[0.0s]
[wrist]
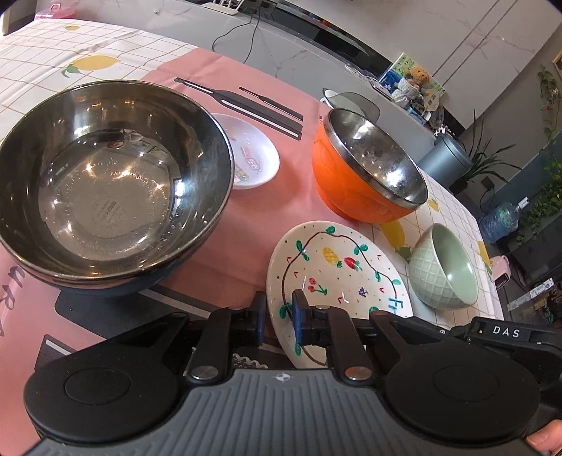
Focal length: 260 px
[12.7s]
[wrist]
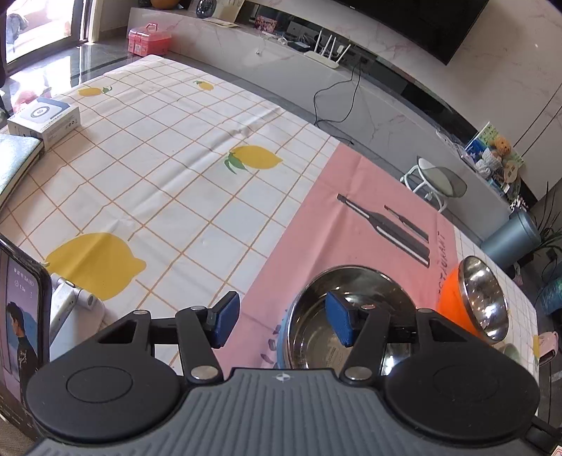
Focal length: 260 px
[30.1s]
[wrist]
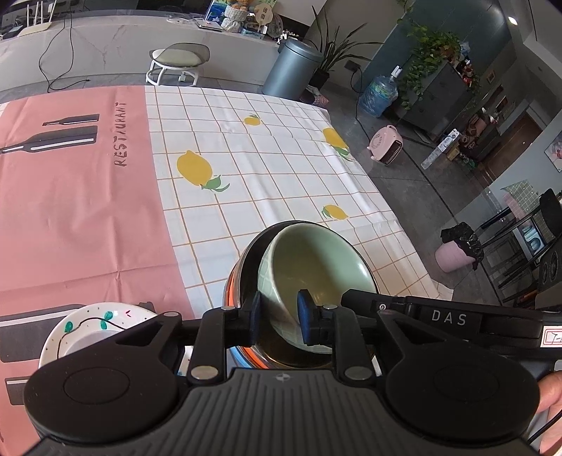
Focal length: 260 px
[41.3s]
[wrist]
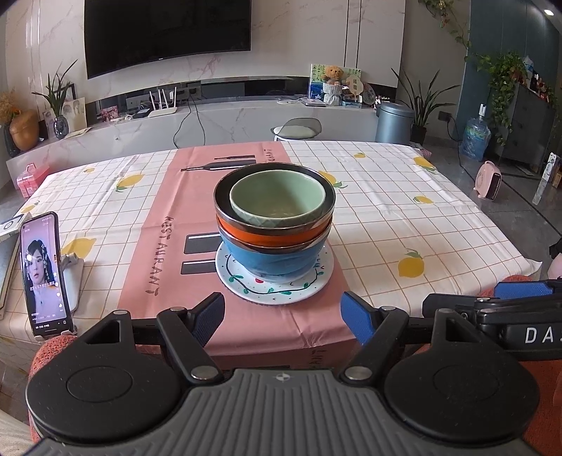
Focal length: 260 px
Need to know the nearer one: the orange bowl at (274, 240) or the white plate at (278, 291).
The orange bowl
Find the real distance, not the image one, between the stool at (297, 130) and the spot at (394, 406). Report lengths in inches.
57.8 inches
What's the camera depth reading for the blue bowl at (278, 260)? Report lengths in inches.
9.9 inches
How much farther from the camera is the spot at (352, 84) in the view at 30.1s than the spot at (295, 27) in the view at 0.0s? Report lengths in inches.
35.5 inches
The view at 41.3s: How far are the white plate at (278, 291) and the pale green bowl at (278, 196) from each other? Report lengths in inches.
4.2 inches
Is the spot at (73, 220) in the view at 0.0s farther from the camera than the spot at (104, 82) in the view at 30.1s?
No
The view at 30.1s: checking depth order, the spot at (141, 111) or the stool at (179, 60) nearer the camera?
The spot at (141, 111)
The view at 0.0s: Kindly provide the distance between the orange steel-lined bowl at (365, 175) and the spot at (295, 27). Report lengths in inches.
60.5 inches
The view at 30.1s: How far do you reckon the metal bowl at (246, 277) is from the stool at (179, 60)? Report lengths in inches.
47.2 inches
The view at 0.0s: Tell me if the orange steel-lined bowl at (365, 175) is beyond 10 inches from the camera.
No
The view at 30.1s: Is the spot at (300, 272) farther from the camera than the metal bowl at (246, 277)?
Yes
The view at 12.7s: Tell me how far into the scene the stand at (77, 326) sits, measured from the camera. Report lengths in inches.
5.9 inches
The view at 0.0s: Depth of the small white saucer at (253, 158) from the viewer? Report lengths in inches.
9.4 inches
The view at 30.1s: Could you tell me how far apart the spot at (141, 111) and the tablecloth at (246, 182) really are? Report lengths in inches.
8.6 inches
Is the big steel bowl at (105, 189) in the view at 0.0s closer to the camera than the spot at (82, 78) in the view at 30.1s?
Yes
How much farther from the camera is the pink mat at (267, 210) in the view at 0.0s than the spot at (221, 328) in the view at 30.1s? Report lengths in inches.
5.1 inches
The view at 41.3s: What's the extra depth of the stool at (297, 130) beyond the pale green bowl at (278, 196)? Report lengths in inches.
42.7 inches
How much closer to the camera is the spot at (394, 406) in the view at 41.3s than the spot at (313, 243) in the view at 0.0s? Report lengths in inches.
6.1 inches
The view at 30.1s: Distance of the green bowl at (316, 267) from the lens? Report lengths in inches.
7.9 inches
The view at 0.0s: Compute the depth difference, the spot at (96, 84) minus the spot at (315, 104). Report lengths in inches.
-11.5 inches
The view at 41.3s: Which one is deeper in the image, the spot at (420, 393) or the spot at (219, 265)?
The spot at (219, 265)
